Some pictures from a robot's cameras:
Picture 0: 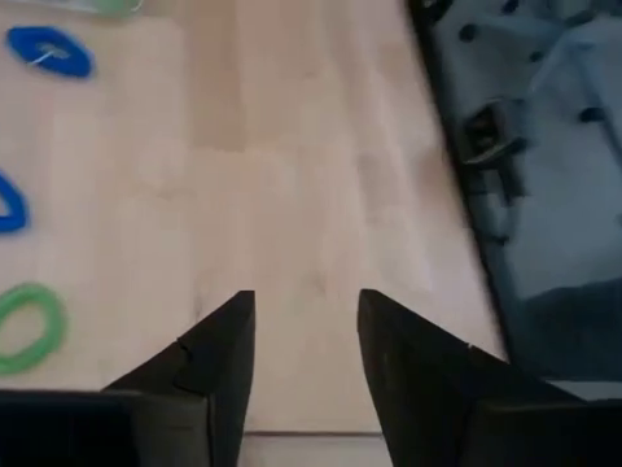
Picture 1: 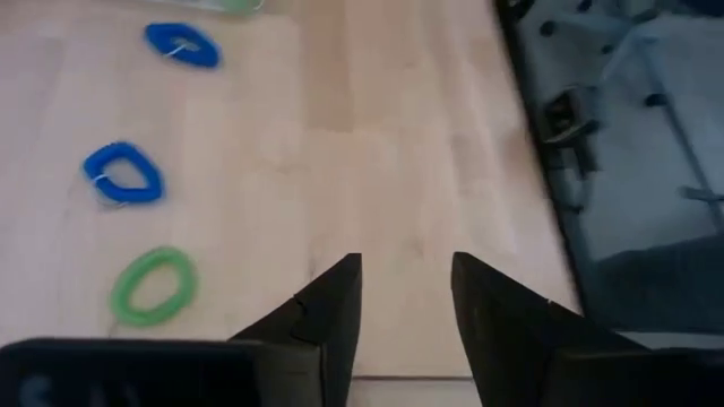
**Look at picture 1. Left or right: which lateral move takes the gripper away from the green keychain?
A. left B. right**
B

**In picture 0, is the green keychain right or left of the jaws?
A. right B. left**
B

